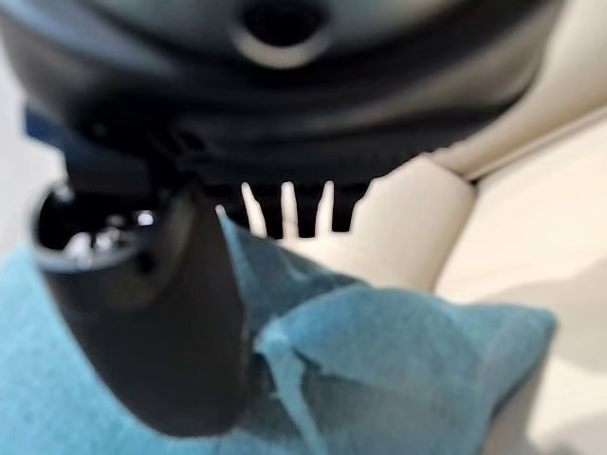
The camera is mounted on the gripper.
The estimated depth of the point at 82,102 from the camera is 2.0 in.
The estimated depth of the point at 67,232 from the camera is 2.6 in.
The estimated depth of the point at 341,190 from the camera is 3.5 in.
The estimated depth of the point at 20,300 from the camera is 4.7 in.
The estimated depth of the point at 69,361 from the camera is 4.4 in.
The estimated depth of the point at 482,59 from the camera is 1.9 in.
